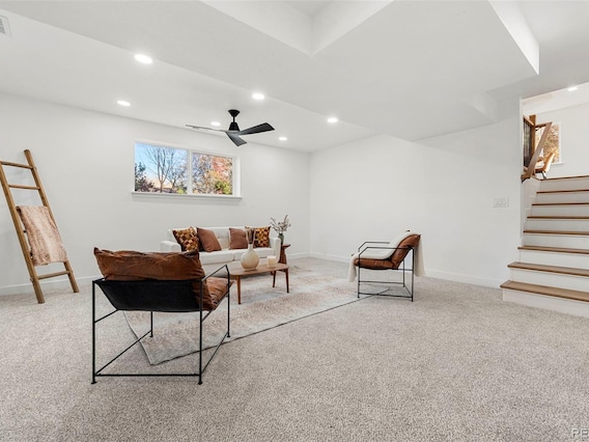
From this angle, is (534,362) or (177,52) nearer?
(534,362)

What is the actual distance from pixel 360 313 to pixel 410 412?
56.4 inches

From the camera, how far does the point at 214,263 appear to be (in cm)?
442

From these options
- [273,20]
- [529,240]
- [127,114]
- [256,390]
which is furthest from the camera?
[127,114]

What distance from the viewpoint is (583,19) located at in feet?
7.05

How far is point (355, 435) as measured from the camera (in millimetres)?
1255

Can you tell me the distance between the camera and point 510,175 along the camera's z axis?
364 cm

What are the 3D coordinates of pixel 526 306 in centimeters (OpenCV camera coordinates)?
(256, 94, 295)

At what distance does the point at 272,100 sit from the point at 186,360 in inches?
124

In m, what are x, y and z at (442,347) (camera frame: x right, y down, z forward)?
(1.13, 0.96, 2.07)

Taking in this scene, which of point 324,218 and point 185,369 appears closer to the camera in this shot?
point 185,369

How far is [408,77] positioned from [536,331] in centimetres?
252

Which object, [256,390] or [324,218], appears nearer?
[256,390]

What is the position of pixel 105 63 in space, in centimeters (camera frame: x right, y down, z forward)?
(-194, -162, 295)

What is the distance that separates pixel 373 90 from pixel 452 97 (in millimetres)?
915

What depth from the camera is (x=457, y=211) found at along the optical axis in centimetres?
420

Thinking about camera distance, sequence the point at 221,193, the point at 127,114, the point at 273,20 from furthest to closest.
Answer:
the point at 221,193, the point at 127,114, the point at 273,20

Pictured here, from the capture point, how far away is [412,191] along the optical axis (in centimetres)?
480

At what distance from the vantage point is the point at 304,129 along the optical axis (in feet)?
16.4

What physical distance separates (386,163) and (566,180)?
281cm

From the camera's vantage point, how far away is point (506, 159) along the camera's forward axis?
3678 mm

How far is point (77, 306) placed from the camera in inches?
126

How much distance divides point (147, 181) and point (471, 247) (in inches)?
212
